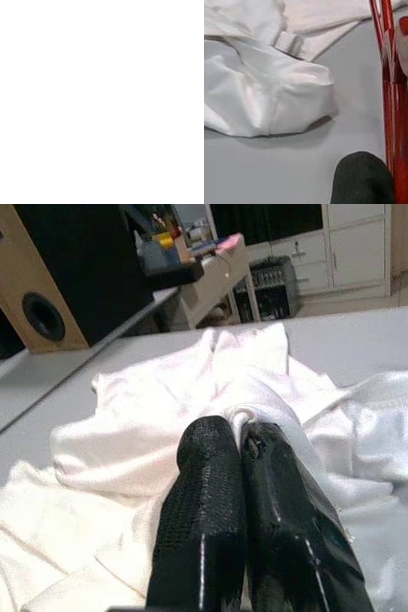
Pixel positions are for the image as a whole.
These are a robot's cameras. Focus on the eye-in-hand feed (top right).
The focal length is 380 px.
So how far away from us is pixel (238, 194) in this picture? 246 millimetres
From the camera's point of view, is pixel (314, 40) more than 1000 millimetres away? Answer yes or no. no
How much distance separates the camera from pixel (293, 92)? 285 millimetres
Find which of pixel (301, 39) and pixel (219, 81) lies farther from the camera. pixel (301, 39)
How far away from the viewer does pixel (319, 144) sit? 277 millimetres
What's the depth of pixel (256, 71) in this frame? 315 millimetres
